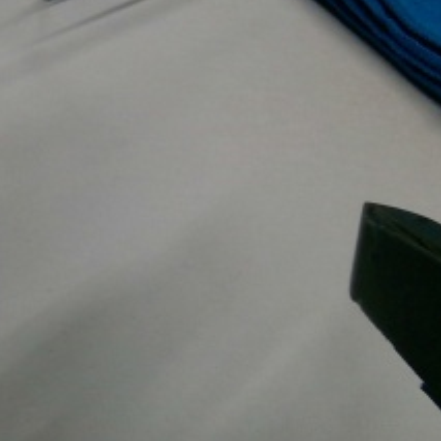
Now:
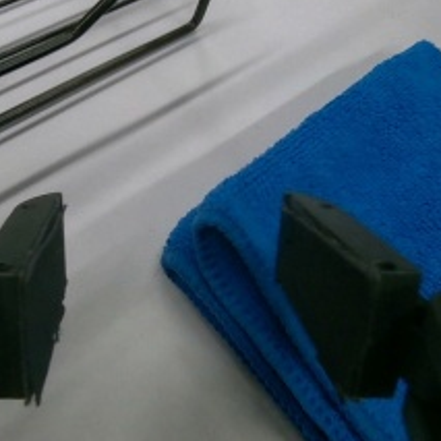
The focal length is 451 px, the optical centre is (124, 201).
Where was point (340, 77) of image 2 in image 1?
out of view
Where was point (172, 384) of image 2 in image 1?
[329, 44]
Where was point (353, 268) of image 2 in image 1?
on the gripper
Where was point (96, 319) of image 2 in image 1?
[277, 19]
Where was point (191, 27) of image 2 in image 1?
out of view
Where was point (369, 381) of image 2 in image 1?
on the gripper
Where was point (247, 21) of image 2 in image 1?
out of view
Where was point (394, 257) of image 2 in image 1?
on the gripper
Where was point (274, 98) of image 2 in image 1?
out of view
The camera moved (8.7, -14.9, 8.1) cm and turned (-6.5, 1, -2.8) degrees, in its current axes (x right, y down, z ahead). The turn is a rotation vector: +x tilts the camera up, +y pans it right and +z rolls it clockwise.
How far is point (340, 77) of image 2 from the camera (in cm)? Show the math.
In image 1: out of view, so can't triangulate
Depth by eye ≈ 19.0 cm
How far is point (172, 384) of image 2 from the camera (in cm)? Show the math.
In image 1: (329, 44)
Lens distortion: small
Without the rotation = (329, 44) rotated by (6.5, -1, 2.8) degrees = (338, -4)
Parallax in y = -4 - 384 = -388 px
Pixels from centre = -4 - 201 = -205 px
Depth = (focal length × move down - pixels from centre × move ahead) / parallax = (451 × (-14.9) - (-205) × 8.1) / (-388) = (-6719.9 - (-1660.5)) / (-388) = -5059.4 / (-388) = 13.0 cm
